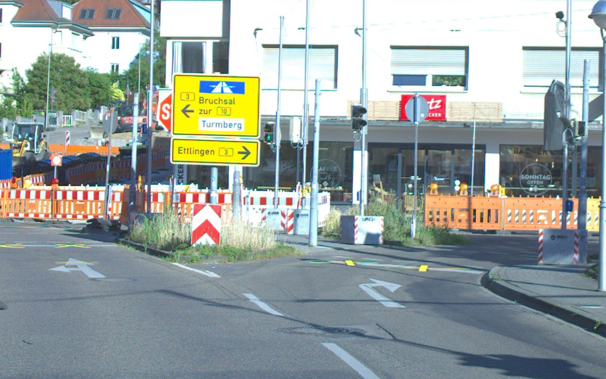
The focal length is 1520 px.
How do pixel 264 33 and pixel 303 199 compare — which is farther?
pixel 264 33

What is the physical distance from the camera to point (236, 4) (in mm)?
50510

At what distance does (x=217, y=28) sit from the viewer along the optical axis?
50594mm

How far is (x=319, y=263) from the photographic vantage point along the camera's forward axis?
26.2 metres

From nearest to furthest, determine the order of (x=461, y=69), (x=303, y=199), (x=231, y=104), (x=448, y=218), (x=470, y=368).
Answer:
(x=470, y=368)
(x=231, y=104)
(x=448, y=218)
(x=303, y=199)
(x=461, y=69)

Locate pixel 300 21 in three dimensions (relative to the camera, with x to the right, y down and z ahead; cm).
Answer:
(-8, -542, 4944)

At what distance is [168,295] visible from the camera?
19.2 m

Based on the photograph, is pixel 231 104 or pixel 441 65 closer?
pixel 231 104

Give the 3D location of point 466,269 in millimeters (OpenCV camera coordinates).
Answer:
(2778, 1351, 25883)

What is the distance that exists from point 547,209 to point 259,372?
103 ft

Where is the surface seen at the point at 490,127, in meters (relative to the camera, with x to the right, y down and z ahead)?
(5.75, -1.90, 46.79)

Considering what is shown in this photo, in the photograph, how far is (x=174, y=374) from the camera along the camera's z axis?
1151 cm

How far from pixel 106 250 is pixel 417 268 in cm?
692

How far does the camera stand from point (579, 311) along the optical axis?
17001 millimetres

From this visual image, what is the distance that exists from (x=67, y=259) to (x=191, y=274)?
12.4 feet

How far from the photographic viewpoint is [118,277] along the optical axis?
2221 cm

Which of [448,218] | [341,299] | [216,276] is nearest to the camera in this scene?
[341,299]

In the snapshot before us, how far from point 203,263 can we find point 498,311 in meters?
8.89

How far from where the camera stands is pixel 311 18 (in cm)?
4945

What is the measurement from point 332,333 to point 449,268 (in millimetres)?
11195

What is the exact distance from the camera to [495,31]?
48448 millimetres

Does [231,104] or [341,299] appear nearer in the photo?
[341,299]

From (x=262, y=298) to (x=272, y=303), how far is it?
73cm
